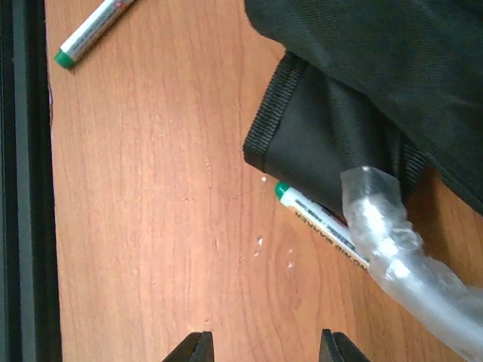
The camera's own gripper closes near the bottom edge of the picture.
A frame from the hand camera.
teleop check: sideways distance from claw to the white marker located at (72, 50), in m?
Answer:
Left: 0.116 meters.
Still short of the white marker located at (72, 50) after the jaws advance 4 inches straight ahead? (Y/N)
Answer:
Y.
